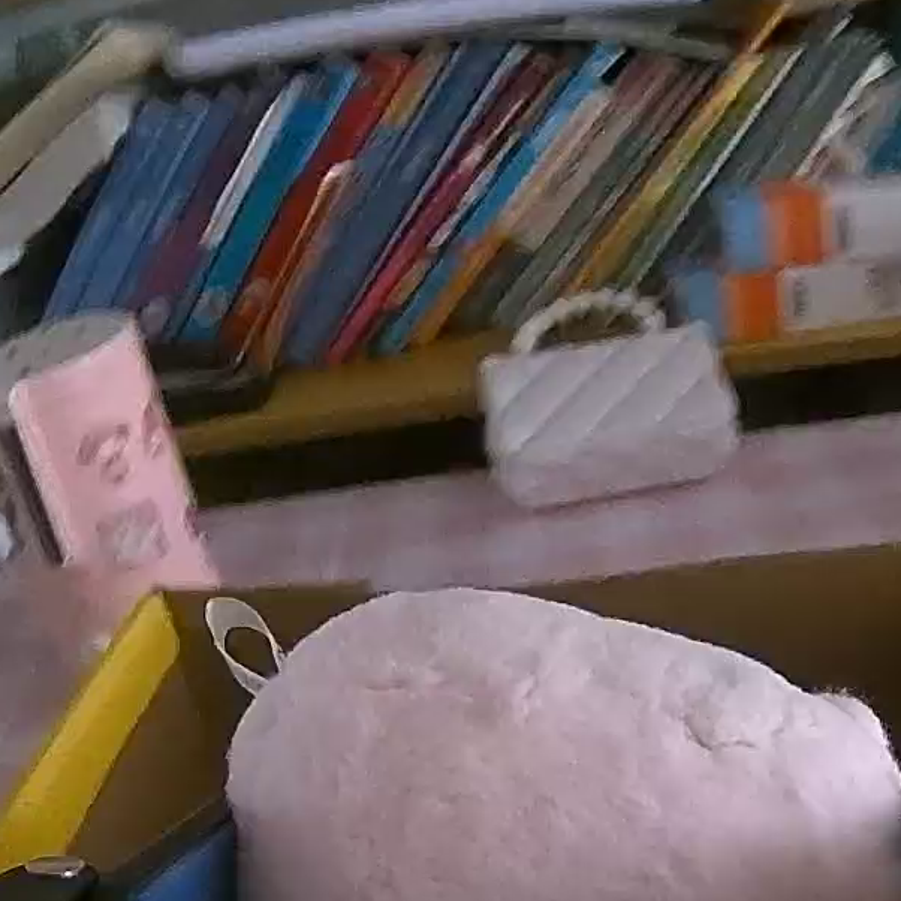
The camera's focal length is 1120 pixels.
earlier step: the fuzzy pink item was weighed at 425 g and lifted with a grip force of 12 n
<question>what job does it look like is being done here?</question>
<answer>maybe tidying or moving items around a shelf</answer>
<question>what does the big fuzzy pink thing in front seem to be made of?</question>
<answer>soft plush fabric</answer>
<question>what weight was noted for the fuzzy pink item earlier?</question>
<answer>425 g</answer>
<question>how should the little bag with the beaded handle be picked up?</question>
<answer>gently, by its handle</answer>
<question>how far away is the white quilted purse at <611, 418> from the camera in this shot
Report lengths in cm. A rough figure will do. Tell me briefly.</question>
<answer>From the lens, the white quilted purse at <611, 418> is about 56 cm away.</answer>
